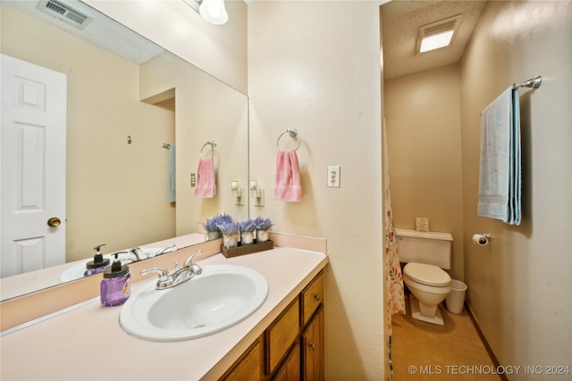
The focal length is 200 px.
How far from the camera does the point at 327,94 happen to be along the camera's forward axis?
1.17m

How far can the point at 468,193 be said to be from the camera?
6.36 feet

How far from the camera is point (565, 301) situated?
83cm

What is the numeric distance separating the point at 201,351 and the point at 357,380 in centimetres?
110

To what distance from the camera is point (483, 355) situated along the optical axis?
1.46 meters

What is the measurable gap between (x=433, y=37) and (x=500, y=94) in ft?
2.89

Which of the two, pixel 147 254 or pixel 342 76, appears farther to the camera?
pixel 342 76

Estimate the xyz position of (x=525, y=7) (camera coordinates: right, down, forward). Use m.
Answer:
(1.27, -0.97, 1.06)

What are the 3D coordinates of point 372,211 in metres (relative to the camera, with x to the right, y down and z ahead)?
(0.46, 0.11, 1.06)

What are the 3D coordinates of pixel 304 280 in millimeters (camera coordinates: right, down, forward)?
(80, 395, 874)

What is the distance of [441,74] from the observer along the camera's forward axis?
221 cm

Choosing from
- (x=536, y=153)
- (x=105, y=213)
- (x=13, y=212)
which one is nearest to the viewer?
(x=13, y=212)

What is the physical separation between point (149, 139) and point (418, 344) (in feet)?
7.63

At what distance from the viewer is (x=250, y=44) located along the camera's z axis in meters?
1.43

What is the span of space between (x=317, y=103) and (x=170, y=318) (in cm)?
126

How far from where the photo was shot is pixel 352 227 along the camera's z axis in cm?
111

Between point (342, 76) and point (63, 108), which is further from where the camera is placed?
point (342, 76)

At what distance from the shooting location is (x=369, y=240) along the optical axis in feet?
3.51

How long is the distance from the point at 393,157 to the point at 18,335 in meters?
2.88

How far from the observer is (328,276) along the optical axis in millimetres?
1169

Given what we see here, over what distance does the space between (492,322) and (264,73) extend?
7.91 ft

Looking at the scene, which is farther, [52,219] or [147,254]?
[147,254]

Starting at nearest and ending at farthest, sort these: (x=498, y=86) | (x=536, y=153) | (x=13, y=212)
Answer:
(x=13, y=212) < (x=536, y=153) < (x=498, y=86)
